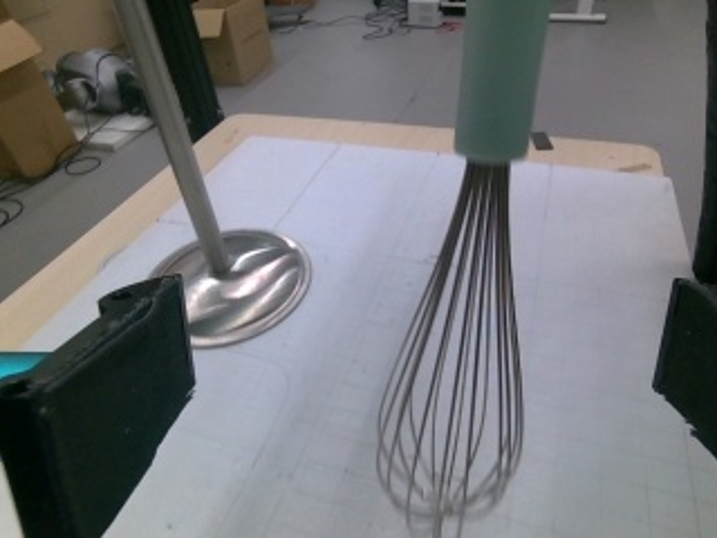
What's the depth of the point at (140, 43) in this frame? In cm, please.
29
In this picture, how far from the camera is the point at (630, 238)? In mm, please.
432
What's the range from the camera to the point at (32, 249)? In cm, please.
161
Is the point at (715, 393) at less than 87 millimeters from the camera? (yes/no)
yes
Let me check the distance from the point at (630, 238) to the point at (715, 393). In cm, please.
42
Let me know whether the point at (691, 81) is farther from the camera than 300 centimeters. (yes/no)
no
